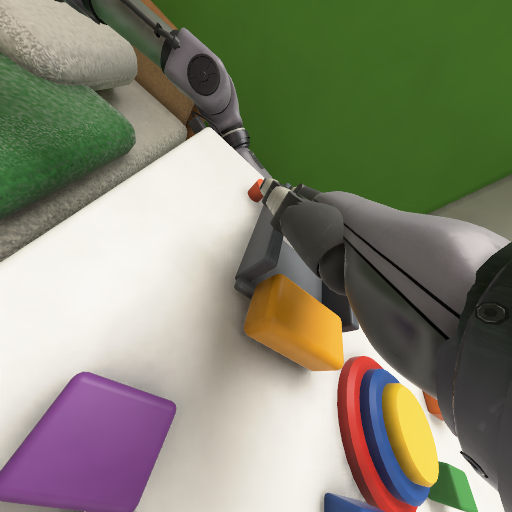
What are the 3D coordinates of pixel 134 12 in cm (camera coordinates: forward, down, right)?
(24.4, -30.6, -15.2)

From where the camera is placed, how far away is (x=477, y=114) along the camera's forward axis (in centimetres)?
82.4

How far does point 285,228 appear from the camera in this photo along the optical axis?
101 millimetres

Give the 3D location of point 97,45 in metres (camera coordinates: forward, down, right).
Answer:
(0.470, -0.509, -0.384)

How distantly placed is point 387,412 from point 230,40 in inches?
50.83

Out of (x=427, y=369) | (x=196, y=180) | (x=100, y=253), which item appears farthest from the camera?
(x=196, y=180)

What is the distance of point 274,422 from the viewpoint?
6.12 inches

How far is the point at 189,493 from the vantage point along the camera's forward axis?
0.356 feet

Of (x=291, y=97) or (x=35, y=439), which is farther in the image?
(x=291, y=97)

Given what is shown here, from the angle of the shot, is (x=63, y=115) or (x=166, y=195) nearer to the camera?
(x=166, y=195)

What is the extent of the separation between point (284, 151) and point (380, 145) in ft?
1.59

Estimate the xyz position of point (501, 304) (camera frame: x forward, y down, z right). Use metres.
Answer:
(0.032, 0.008, 0.041)

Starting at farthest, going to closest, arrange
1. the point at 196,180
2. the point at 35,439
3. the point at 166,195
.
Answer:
the point at 196,180, the point at 166,195, the point at 35,439

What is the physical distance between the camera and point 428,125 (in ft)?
2.90

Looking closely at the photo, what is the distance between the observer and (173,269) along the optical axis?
0.16 m

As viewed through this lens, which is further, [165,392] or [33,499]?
[165,392]

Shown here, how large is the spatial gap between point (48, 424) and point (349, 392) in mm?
236

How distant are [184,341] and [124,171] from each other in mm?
649

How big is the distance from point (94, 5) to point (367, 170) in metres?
1.18

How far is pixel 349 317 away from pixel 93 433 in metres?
0.21

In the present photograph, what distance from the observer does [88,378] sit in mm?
81

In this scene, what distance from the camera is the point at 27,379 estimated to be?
91 mm

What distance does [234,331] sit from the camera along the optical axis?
168mm
